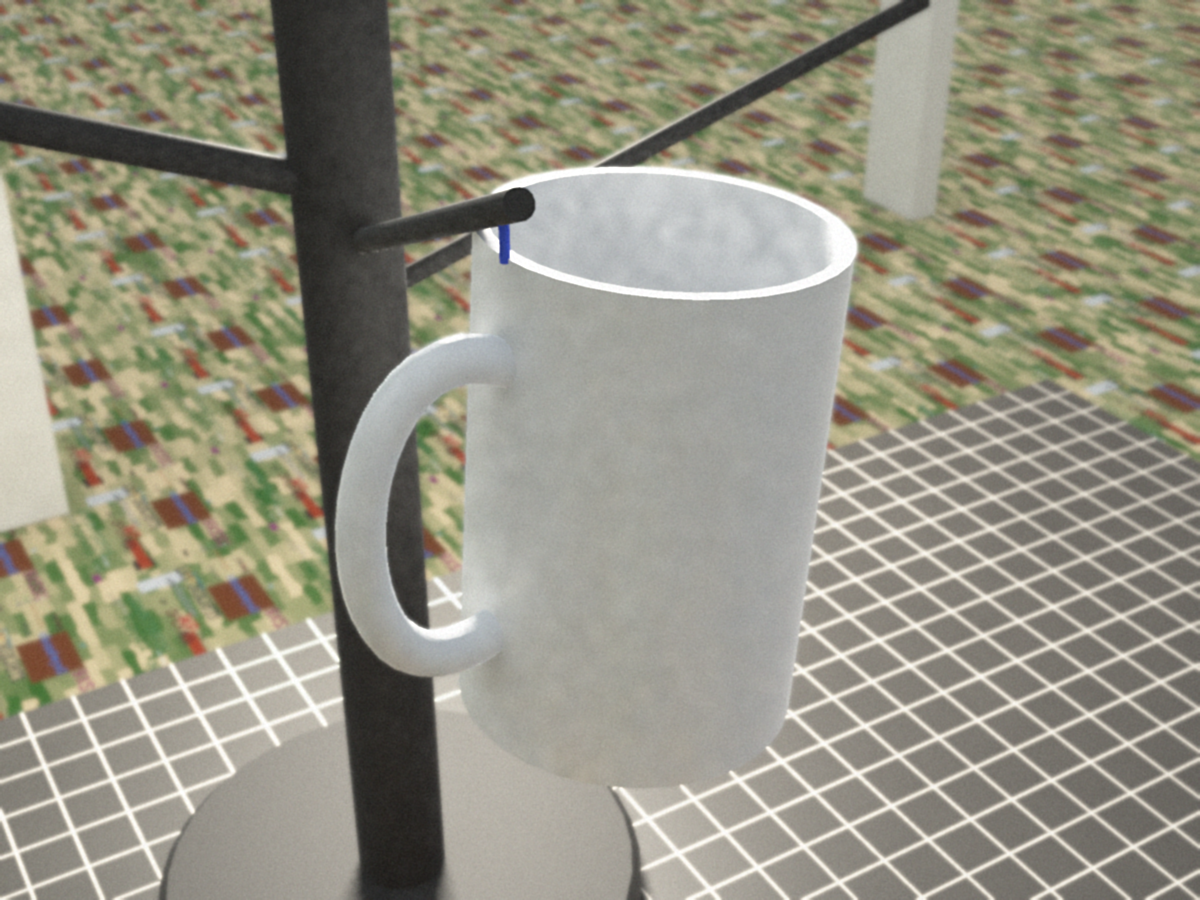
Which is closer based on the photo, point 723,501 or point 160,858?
point 723,501

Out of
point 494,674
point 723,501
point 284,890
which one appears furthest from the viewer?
point 284,890

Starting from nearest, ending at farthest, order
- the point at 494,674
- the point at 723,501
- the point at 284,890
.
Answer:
the point at 723,501
the point at 494,674
the point at 284,890

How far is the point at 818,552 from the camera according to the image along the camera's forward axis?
2.293 ft

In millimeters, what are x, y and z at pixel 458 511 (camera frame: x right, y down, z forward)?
(-180, 78, 2012)

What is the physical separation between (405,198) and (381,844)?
99.94 inches

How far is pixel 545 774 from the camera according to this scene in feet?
1.818

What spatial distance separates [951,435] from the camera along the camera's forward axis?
789 mm

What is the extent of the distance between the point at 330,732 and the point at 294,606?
129.0 cm

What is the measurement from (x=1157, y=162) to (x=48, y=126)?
3.055m

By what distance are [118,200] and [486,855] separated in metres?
2.635

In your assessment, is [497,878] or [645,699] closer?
[645,699]

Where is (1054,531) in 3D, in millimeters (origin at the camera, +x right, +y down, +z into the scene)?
(205, 37, 714)

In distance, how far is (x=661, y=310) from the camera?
0.294m

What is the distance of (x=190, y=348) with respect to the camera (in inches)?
94.91

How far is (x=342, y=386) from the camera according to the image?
1.364 ft

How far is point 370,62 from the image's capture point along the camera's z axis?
377 millimetres

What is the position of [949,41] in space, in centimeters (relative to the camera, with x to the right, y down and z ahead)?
(59.7, -69.8, 270.6)

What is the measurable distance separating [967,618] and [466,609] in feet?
1.158

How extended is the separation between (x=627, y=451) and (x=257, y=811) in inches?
11.33

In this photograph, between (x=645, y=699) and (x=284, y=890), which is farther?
(x=284, y=890)

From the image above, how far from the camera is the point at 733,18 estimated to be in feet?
13.216

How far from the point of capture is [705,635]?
1.082ft
